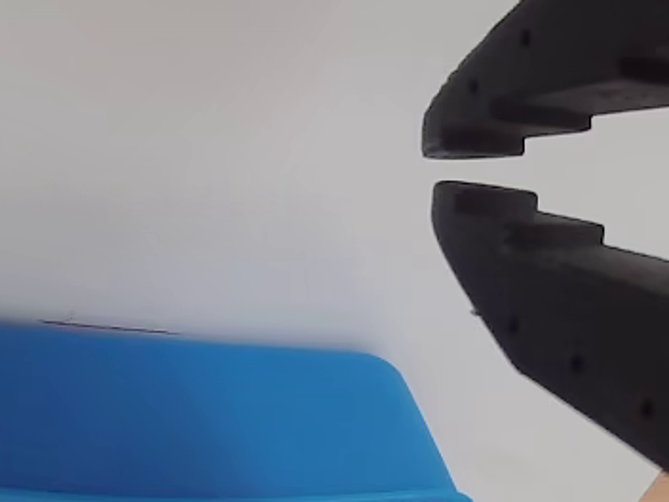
Q: Along the viewing direction, how far away is pixel [135, 386]?
A: It's roughly 12.2 inches from the lens.
Q: distance from camera to pixel [238, 392]?
A: Depth: 12.8 inches.
Q: is pixel [381, 430] behind pixel [101, 476] depth-wise
Write 1 for yes and 0 for no.
A: 1
Q: For this image, determine the depth of pixel [555, 189].
A: It's roughly 13.7 inches from the lens.
Q: Any idea how far pixel [293, 402] is from pixel [101, 476]?
A: About 2.7 inches, straight-line.
Q: Is pixel [293, 402] less than 6 inches from the camera? Write 1 for yes and 0 for no.
A: 0
Q: What is the Euclidean distance between pixel [643, 124] and pixel [135, 386]?
A: Best guess: 6.0 inches.
Q: Give the depth of pixel [643, 124] relative to the camera.
A: Around 13.4 inches.
